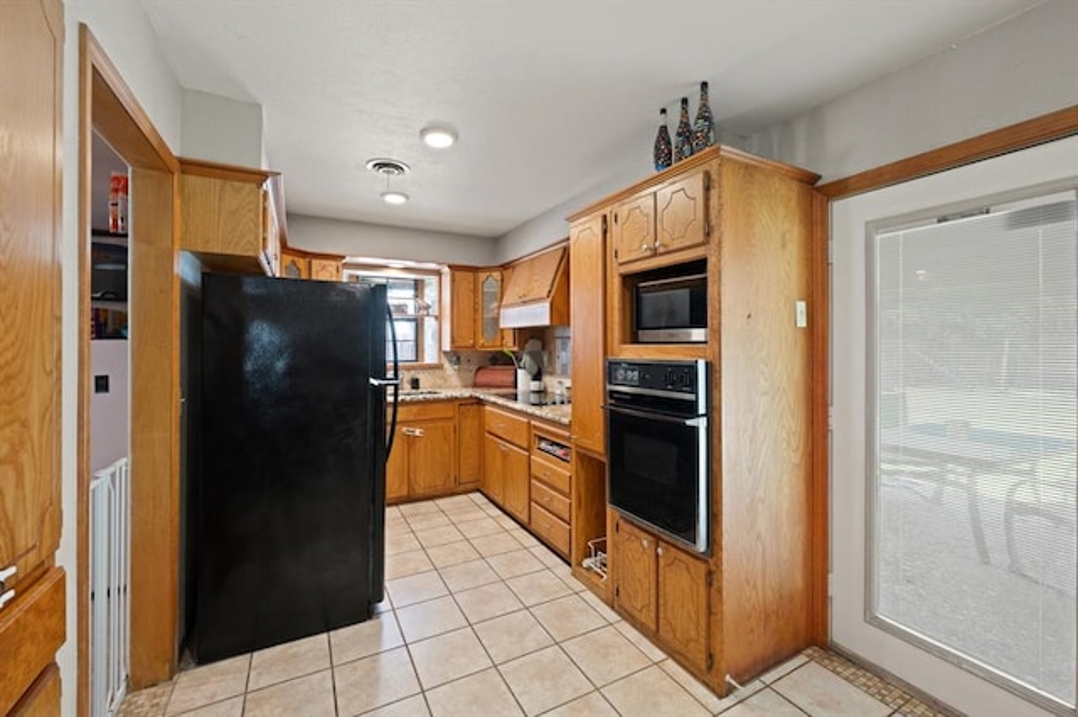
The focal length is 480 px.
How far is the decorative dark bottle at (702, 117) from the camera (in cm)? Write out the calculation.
Edge pixels: (703, 81), (703, 149)
Real span ≈ 29.9 cm
Apparent span = 149 - 81 = 68 px
Depth = focal length * real span / apparent span = 480 * 29.9 / 68 = 211.1 cm
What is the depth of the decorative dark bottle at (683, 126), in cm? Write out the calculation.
Edge pixels: (683, 97), (683, 159)
Real span ≈ 28.1 cm
Apparent span = 159 - 97 = 62 px
Depth = focal length * real span / apparent span = 480 * 28.1 / 62 = 217.5 cm
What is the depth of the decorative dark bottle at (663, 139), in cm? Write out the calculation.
Edge pixels: (662, 107), (662, 171)
Real span ≈ 30.0 cm
Apparent span = 171 - 107 = 64 px
Depth = focal length * real span / apparent span = 480 * 30.0 / 64 = 225.0 cm
